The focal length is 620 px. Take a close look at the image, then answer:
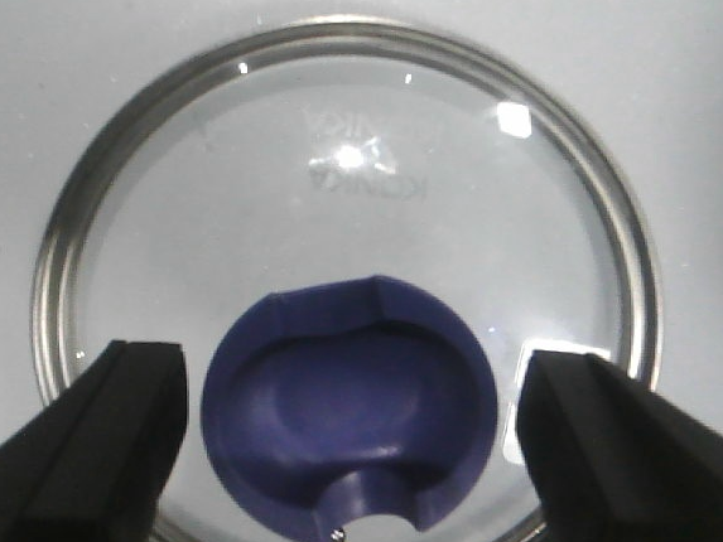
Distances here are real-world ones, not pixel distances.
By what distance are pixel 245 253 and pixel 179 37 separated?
0.060 metres

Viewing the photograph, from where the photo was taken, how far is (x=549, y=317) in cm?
18.0

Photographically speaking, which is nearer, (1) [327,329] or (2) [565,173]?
(1) [327,329]

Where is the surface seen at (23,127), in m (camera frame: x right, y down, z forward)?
(-0.091, -0.039, 0.166)

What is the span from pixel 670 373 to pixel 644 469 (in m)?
0.111

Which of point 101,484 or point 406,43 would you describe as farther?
point 406,43

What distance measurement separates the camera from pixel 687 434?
83mm

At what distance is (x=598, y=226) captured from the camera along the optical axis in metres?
0.174

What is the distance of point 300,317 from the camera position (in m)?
0.122

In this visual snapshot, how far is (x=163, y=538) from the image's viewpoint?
18.8 cm

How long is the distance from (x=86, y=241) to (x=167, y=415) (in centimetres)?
9.1

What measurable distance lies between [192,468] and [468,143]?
12.4 cm

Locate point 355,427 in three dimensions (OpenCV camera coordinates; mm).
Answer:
(-1, 32, 129)

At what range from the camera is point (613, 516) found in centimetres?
7.8

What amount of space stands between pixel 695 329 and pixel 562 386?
0.102 meters

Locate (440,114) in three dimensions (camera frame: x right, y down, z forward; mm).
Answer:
(21, -42, 166)

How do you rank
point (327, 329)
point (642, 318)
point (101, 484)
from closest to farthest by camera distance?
point (101, 484) < point (327, 329) < point (642, 318)

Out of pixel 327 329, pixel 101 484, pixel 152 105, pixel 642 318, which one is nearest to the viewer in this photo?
pixel 101 484

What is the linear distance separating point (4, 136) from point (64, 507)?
0.422 ft

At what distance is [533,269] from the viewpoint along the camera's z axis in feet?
0.579

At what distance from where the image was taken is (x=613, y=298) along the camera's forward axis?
0.588ft

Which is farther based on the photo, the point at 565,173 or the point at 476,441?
the point at 565,173

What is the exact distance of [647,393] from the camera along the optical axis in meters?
0.093
